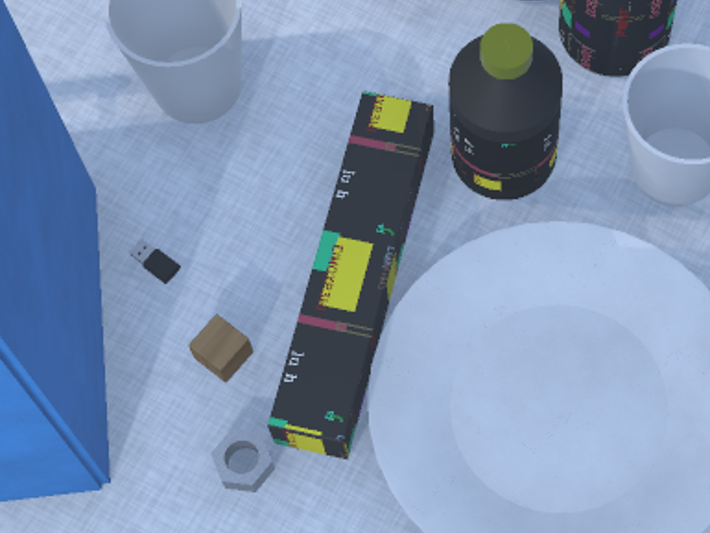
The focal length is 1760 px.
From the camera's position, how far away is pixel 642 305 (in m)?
1.07

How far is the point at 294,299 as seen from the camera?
110.3 cm

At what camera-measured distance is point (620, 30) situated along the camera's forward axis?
42.77 inches

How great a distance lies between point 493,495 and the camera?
104.2cm

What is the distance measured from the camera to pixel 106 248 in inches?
44.30

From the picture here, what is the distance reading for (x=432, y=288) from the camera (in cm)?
108.0

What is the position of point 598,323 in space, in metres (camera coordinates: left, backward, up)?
(-0.150, -1.079, -0.035)

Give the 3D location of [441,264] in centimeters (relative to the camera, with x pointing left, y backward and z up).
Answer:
(-5.3, -108.3, 0.1)

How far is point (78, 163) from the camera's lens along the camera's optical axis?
1088 mm

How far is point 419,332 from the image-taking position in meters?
1.07

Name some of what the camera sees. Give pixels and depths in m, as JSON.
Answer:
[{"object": "plate", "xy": [561, 404], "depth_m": 1.061}, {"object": "cup", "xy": [179, 24], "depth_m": 1.150}, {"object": "plug", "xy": [155, 260], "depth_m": 1.112}]
